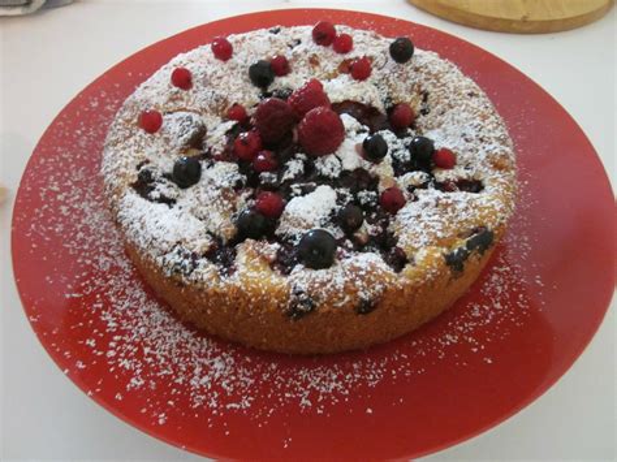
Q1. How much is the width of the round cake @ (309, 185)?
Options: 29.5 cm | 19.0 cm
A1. 19.0 cm

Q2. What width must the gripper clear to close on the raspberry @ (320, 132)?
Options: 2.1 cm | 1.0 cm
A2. 2.1 cm

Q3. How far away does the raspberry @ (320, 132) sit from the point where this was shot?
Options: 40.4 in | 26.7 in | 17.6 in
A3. 17.6 in

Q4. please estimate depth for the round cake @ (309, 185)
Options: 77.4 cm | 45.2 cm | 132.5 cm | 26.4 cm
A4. 45.2 cm

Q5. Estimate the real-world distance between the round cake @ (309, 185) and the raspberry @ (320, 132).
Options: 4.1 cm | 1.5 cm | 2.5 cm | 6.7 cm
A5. 2.5 cm

